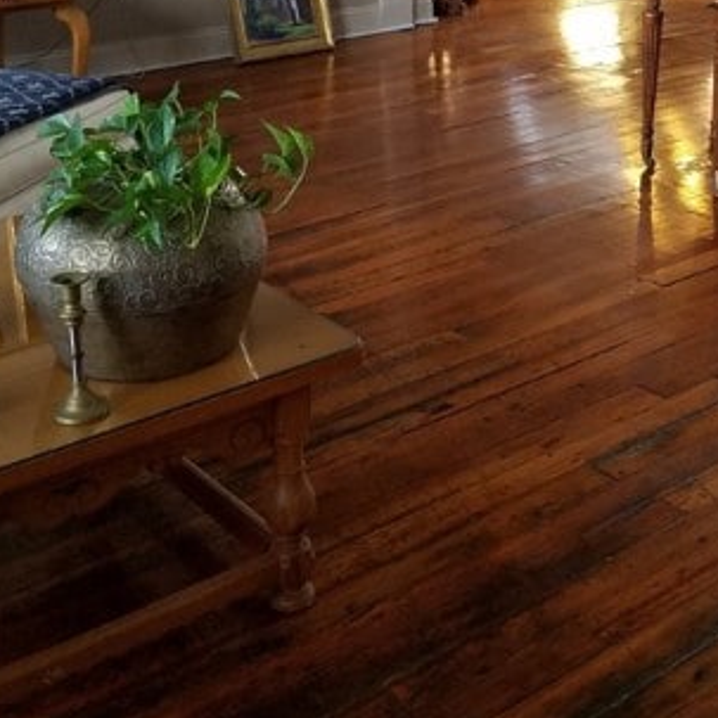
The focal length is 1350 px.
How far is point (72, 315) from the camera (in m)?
1.797
